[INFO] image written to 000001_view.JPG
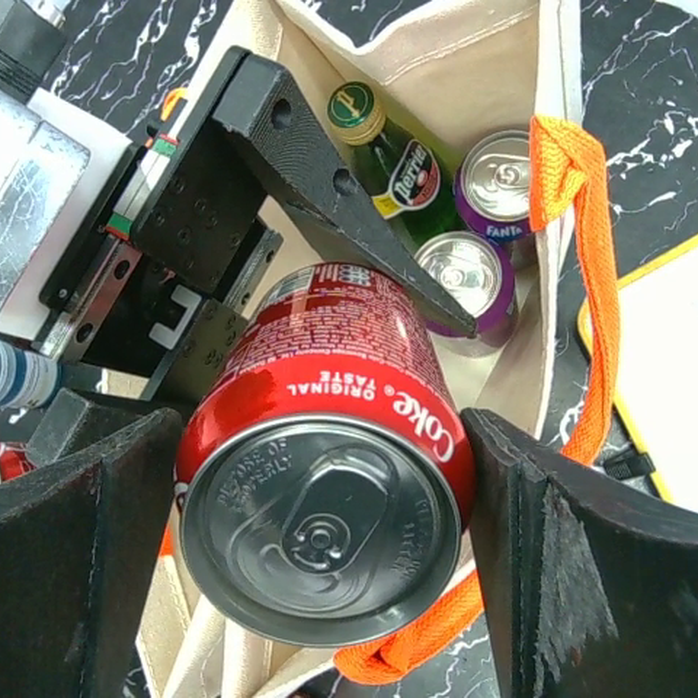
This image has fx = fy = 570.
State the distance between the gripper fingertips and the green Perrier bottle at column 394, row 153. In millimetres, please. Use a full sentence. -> The Euclidean distance from the gripper fingertips to the green Perrier bottle at column 394, row 153 is 209 millimetres.
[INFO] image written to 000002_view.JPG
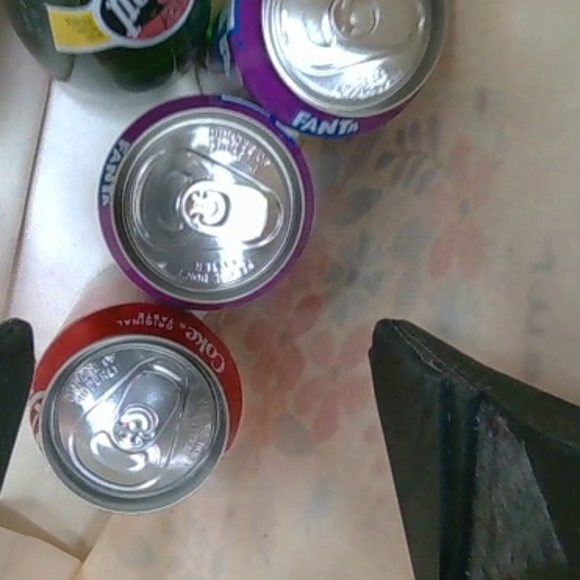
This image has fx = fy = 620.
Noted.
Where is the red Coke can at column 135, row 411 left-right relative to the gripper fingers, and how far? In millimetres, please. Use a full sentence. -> The arm's lateral step to align the jaws with the red Coke can at column 135, row 411 is 21 millimetres left.
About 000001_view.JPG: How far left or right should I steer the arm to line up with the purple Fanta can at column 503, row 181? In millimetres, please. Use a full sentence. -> Laterally, the purple Fanta can at column 503, row 181 lies away from the gripper tips by 99 millimetres right.
